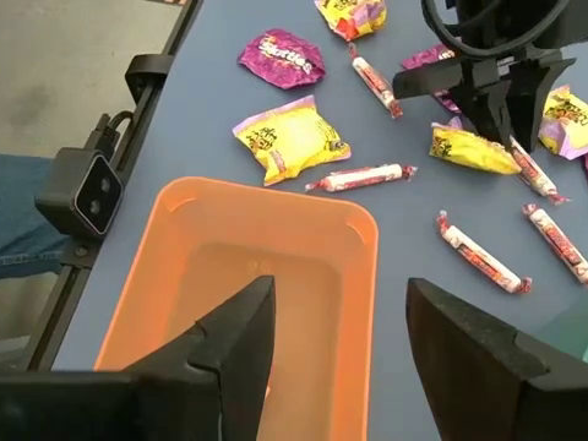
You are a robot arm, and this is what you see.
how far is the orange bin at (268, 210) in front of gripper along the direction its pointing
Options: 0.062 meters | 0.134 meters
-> 0.134 meters
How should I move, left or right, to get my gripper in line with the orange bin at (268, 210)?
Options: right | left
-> left
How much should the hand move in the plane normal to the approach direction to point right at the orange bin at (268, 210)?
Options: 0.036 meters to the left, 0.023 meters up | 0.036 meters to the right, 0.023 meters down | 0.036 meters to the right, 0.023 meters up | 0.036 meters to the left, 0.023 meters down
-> 0.036 meters to the left, 0.023 meters down
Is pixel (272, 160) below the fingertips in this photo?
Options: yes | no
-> no
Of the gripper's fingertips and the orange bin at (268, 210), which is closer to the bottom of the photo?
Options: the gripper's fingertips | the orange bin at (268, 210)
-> the gripper's fingertips
